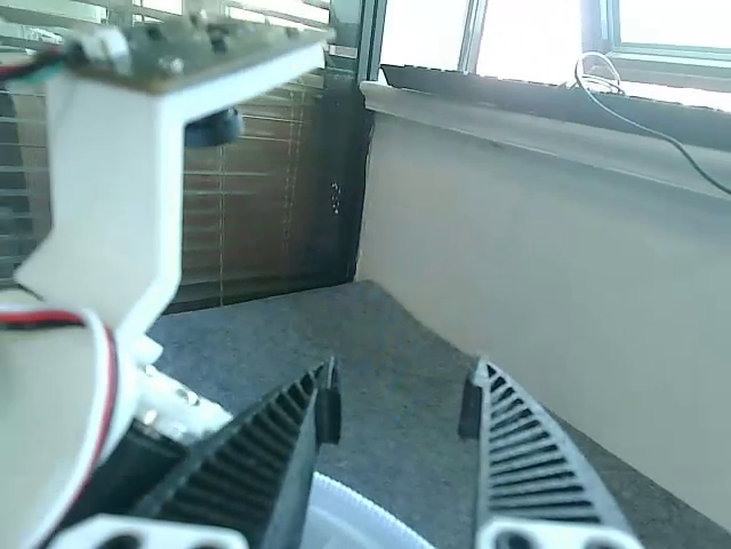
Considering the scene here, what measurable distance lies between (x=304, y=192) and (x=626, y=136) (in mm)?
407

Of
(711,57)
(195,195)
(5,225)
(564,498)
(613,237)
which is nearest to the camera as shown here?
(564,498)

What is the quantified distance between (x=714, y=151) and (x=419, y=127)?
0.32 metres

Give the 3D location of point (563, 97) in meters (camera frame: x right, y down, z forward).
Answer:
(0.140, -0.134, 0.393)

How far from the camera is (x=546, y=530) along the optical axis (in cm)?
7.4

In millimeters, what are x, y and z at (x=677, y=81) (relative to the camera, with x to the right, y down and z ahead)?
(428, -277, 740)

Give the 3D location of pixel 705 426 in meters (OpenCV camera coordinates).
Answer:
(0.252, 0.117, 0.398)

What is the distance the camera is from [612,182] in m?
0.42

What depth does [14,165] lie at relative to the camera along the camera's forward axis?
0.47 m

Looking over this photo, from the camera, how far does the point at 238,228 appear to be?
64.3 centimetres

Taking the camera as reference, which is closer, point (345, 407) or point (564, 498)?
point (564, 498)

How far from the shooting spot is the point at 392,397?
49.9cm

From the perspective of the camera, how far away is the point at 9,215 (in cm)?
48.2

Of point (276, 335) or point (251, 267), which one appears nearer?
point (276, 335)

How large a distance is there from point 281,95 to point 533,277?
35.5 centimetres

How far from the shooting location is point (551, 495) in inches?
3.25

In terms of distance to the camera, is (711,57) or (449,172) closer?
(449,172)

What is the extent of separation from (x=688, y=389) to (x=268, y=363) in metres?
0.37

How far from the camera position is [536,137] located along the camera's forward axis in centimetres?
43.3

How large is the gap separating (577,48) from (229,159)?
588 millimetres

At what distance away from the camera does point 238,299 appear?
0.68 m

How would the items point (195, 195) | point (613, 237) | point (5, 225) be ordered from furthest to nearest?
point (195, 195) → point (5, 225) → point (613, 237)
